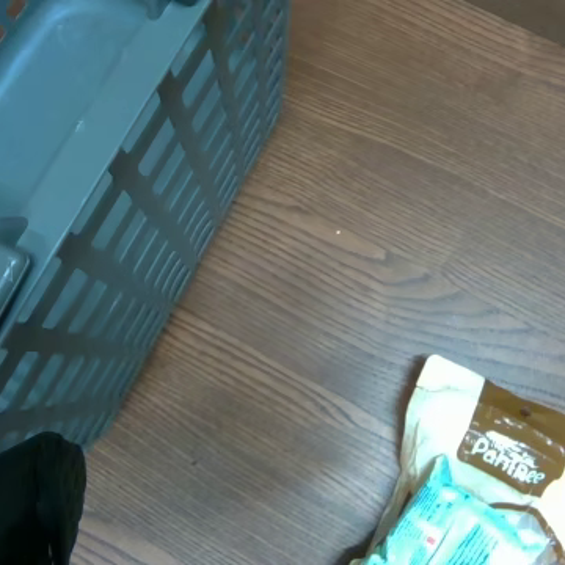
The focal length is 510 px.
Measured only along the gripper's pointing direction, how far away from the fingertips is the grey slatted basket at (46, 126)?
Answer: 36.3 cm.
how far the snack bag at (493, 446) from gripper fingers
Answer: 29.3 cm.
State the lateral offset of the grey slatted basket with respect to the gripper tips.
Answer: Left 22.9 cm.
